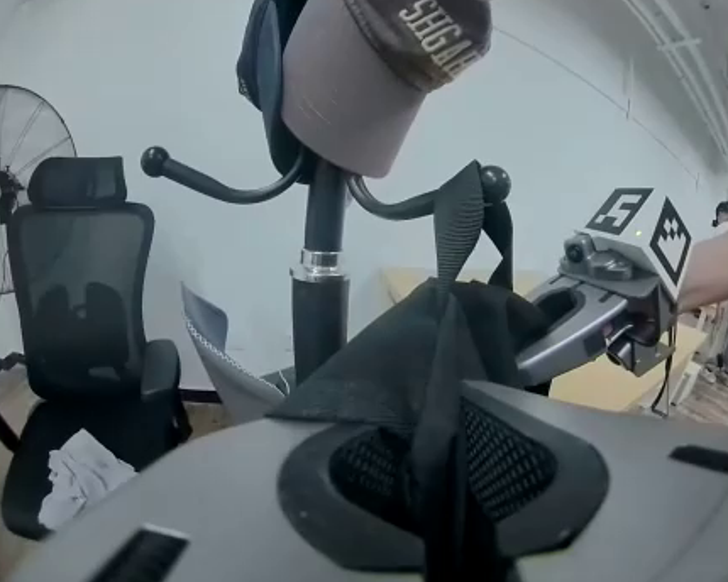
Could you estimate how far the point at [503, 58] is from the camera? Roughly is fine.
34 inches
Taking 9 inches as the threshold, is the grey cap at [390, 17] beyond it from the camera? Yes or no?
no
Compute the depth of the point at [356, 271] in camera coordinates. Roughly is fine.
47 inches
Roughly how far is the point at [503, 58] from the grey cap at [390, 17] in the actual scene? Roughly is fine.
58 inches
